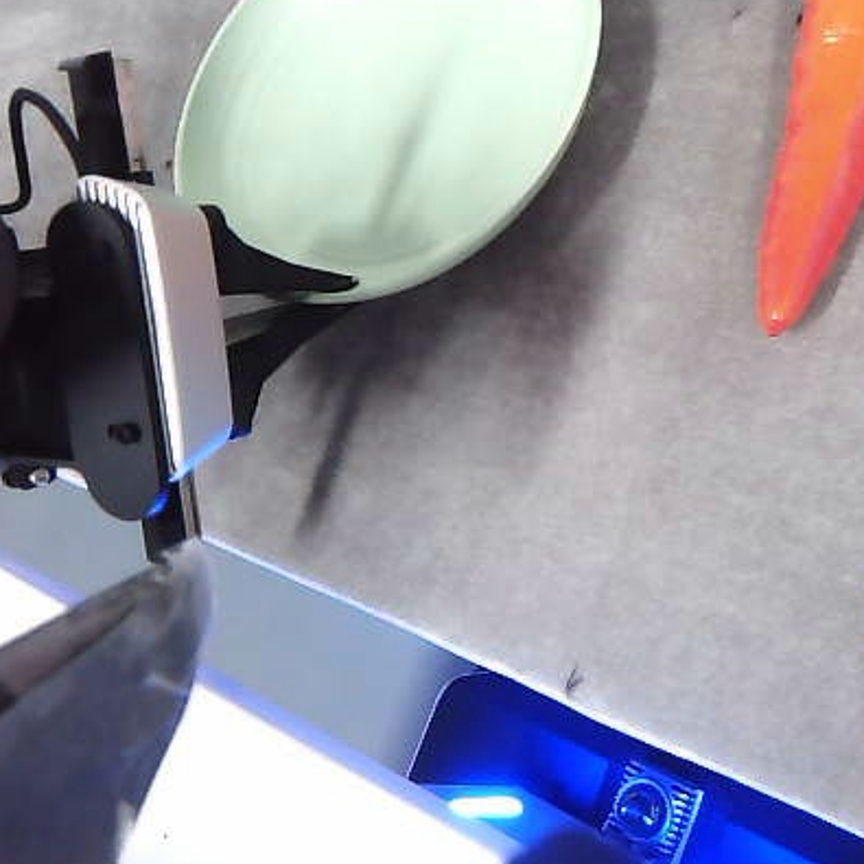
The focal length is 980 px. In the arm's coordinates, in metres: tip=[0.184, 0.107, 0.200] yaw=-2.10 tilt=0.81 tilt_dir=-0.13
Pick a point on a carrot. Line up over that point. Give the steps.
Carrot: at (845, 108)
Going straight down, the gripper lands at: (790, 678)
Error right in the picture: about 0.036 m
Error up in the picture: about 0.170 m
Picture right, in the arm's axes = (cos(yaw), sin(yaw)) = (cos(-2.10), sin(-2.10)) = (-0.505, -0.863)
Picture up, in the arm's axes = (-sin(yaw), cos(yaw)) = (0.863, -0.505)
Move = error right * picture right + error up * picture up = 0.036 * (-0.505, -0.863) + 0.170 * (0.863, -0.505) = (0.129, -0.117) m
Goal = tip + move = (0.184, 0.107) + (0.129, -0.117) = (0.313, -0.010) m
Distance to move = sqrt(0.129^2 + (-0.117)^2) = 0.174 m
Already lined up (within 0.02 m)? 0.174 >= 0.02, so no
